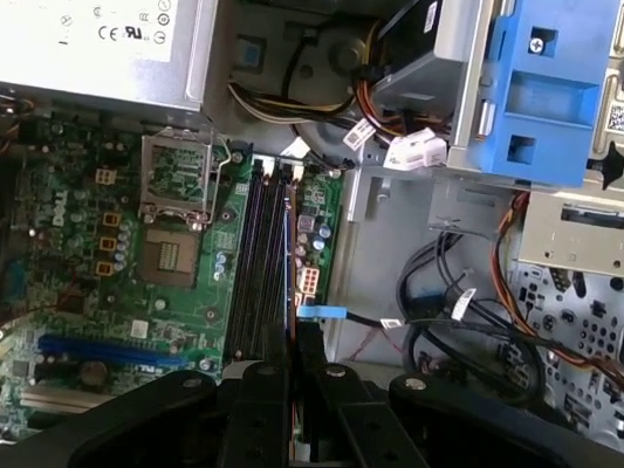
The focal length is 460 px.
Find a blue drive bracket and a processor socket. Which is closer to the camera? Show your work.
Blue drive bracket: at (546, 66), depth ≈ 18.2 cm
Processor socket: at (165, 260), depth ≈ 34.1 cm
Comparison: 18.2 < 34.1
Closer to the camera: blue drive bracket
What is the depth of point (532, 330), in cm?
31.7
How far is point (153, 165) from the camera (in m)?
0.337
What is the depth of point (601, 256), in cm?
19.6
